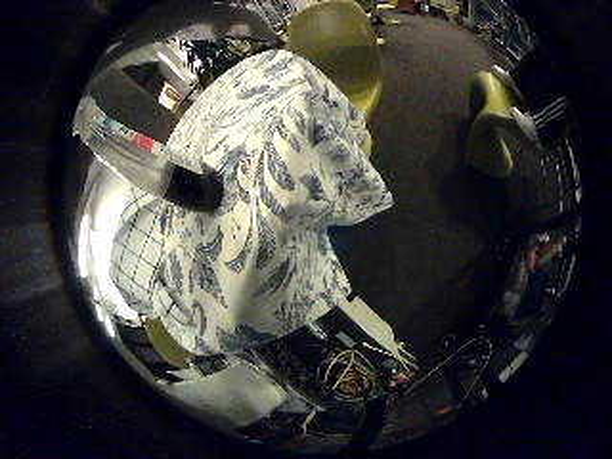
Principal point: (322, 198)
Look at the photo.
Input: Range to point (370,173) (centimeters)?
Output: 30.3
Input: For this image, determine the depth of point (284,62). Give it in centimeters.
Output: 21.3
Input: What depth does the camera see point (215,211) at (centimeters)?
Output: 13.6
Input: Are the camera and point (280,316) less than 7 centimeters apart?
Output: No.
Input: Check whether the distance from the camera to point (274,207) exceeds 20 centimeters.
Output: No.
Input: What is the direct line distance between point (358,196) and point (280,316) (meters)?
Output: 0.298
